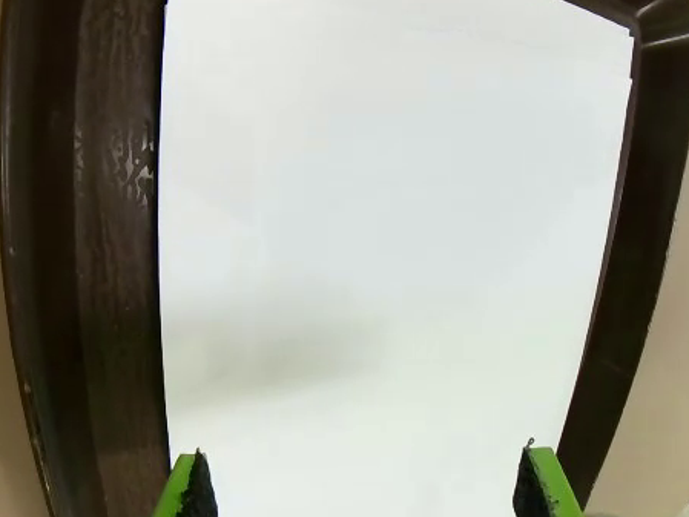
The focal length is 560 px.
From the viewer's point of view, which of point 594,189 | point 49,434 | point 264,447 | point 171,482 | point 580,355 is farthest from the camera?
point 580,355

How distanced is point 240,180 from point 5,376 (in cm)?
9.3

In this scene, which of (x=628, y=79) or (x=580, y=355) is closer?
(x=628, y=79)

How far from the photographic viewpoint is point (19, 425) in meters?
0.15

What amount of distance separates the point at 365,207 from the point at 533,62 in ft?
0.31

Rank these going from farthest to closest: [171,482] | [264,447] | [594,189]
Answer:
[594,189]
[264,447]
[171,482]

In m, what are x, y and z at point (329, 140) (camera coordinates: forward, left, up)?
(0.169, 0.005, 0.037)

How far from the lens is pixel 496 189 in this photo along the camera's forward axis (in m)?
0.21

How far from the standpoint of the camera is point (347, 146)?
0.17 metres

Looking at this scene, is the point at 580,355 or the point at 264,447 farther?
the point at 580,355

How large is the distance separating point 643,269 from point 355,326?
0.17 meters

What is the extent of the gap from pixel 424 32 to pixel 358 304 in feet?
0.32

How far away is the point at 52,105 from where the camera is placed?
0.12m

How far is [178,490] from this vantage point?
0.11m

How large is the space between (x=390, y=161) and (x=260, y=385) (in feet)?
0.29

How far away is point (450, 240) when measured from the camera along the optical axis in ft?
0.68

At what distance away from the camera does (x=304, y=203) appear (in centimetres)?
17.1

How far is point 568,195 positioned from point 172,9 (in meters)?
0.18

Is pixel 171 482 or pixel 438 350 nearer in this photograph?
pixel 171 482

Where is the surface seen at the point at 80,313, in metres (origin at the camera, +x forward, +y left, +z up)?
(0.144, 0.075, -0.015)

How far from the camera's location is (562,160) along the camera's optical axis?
229mm

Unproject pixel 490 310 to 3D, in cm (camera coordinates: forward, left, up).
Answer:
(23.3, -6.3, -2.2)

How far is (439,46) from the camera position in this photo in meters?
0.18
